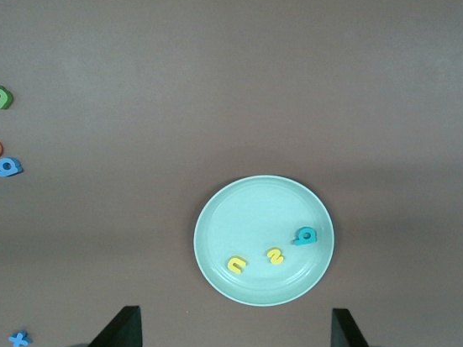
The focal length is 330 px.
1. Before the grasp: does the blue plate @ (260, 214) fit within a 100 millimeters grip aperture?
no
2. I want to know how far the blue plate @ (260, 214) is from the camera.
about 470 millimeters
